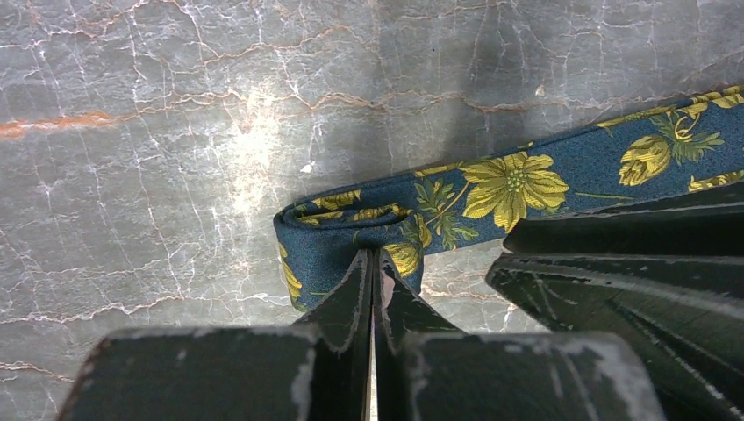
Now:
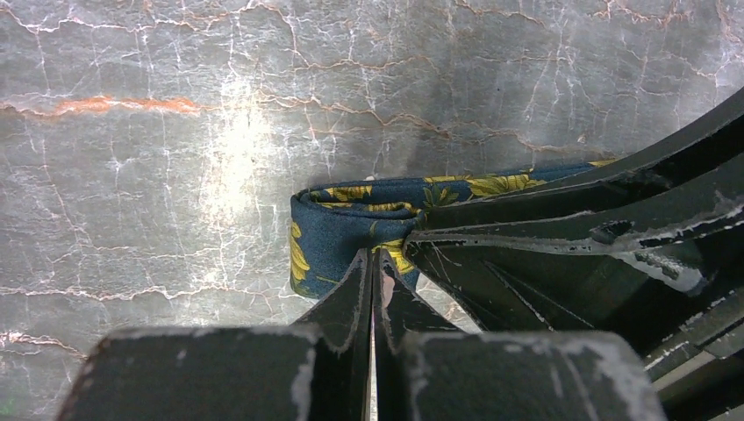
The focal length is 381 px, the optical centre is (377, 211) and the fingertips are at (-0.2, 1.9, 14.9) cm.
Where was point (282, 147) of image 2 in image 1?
[208, 147]
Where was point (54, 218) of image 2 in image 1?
[0, 249]
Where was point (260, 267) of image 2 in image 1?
[211, 272]
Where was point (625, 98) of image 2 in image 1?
[586, 37]
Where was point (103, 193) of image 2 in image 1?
[40, 218]
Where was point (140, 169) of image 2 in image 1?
[71, 190]
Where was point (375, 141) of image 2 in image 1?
[305, 127]
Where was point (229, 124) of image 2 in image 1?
[149, 132]
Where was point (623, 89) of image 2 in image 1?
[582, 26]
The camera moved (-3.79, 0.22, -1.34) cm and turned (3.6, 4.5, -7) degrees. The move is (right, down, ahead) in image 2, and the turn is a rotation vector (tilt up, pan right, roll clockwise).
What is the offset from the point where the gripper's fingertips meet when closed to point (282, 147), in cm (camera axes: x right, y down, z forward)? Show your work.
Same point in image 1: (208, 147)
Lens distortion: small
Without the rotation = (208, 147) rotated by (-3.6, -4.5, 7) degrees = (181, 147)
Parallax in x = 181 − 282 = -101 px
Pixels from centre = 181 − 377 = -196 px
Depth = (focal length × move right − pixels from centre × move ahead) / parallax = (381 × (-3.79) − (-196) × (-1.34)) / (-101) = (-1443.99 − 262.64) / (-101) = -1706.63 / (-101) = 16.9 cm
Right of the camera = (x − centre x) × depth / focal length = (282 − 377) × 16.9 / 381 = -4.2 cm
Down from the camera = (y − centre y) × depth / focal length = (147 − 211) × 16.9 / 381 = -2.8 cm
From the fingertips = (right, down, depth) − fingertips = (-4.2, -2.8, 16.9) − (-0.2, 1.9, 14.9) = (-4.0, -4.7, 2.0) cm
Between the fingers? no
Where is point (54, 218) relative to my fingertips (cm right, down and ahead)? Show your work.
Same point in image 1: (0, 249)
Lens distortion: small
Without the rotation = (0, 249) rotated by (-3.6, -4.5, 7) degrees = (-70, 225)
Parallax in x = -70 − 54 = -124 px
Pixels from centre = -70 − 377 = -447 px
Depth = (focal length × move right − pixels from centre × move ahead) / parallax = (381 × (-3.79) − (-447) × (-1.34)) / (-124) = (-1443.99 − 598.98) / (-124) = -2042.97 / (-124) = 16.5 cm
Right of the camera ≈ -14.2 cm
Down from the camera ≈ 0.3 cm
From the fingertips = (right, down, depth) − fingertips = (-14.2, 0.3, 16.5) − (-0.2, 1.9, 14.9) = (-14.0, -1.6, 1.6) cm
Between the fingers? no
